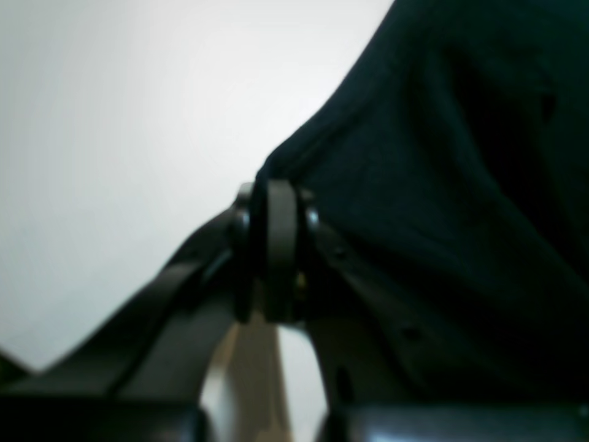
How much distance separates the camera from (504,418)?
42mm

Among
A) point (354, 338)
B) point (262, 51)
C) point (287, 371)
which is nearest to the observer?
point (354, 338)

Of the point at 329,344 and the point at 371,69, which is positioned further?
the point at 371,69

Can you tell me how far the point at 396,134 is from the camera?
149 mm

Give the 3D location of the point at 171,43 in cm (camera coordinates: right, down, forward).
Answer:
(-6.1, -8.8, 16.0)

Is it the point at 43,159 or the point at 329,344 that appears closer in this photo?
the point at 329,344

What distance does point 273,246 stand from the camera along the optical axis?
9.8cm

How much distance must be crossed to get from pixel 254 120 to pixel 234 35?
5.1 centimetres

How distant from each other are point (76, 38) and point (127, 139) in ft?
0.22

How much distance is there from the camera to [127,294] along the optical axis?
0.394ft

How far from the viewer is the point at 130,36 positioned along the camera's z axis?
160mm

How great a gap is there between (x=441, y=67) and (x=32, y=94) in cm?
18.8

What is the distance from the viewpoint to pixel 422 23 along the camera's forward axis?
0.534ft

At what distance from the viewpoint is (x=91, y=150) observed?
138 mm

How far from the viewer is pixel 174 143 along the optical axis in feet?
0.47

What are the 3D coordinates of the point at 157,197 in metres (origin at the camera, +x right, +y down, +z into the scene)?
(-0.057, -0.010, 0.134)

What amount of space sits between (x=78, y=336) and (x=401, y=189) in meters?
0.14

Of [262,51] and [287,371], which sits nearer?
[287,371]

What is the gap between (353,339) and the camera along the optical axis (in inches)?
2.87

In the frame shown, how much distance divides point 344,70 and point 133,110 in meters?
0.10

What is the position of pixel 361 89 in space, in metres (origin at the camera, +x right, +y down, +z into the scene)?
(0.029, -0.058, 0.151)

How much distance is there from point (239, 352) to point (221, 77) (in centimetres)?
12.3

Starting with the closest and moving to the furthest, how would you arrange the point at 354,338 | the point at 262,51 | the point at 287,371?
the point at 354,338, the point at 287,371, the point at 262,51
